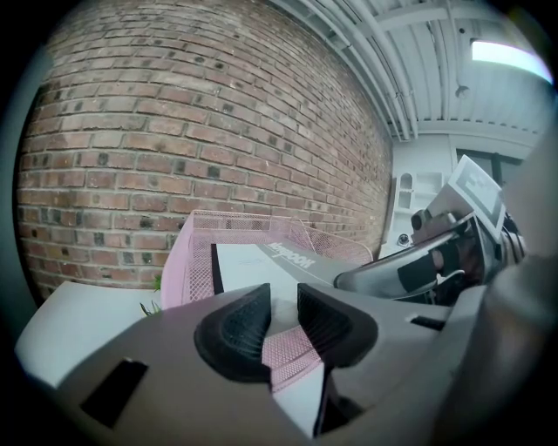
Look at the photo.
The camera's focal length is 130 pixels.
how much farther the surface at (165,184) is than the surface at (323,323): 0.22 m
distance camera to the surface at (215,118): 0.33 m
the surface at (267,111) range from camera: 0.42 m
the surface at (161,206) z-depth: 0.30 m
